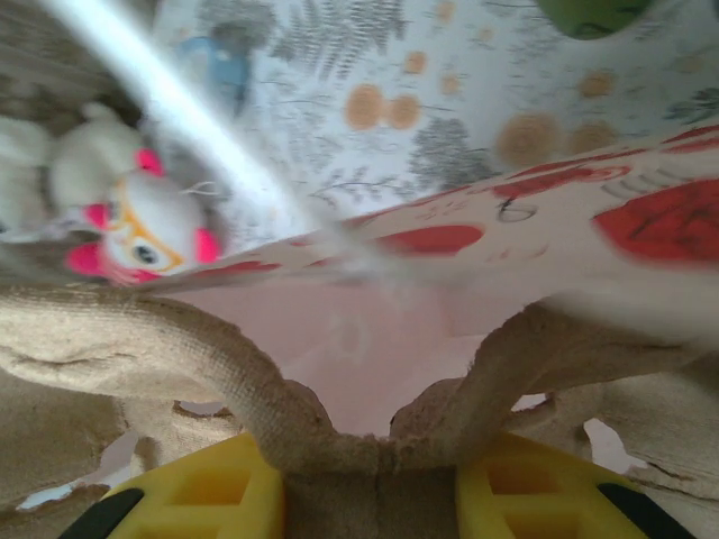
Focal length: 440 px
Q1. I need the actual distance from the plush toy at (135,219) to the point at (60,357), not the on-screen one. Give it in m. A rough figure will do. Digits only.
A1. 0.42

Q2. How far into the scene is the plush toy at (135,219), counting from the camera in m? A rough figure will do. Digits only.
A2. 0.44

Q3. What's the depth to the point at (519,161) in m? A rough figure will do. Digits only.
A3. 0.31

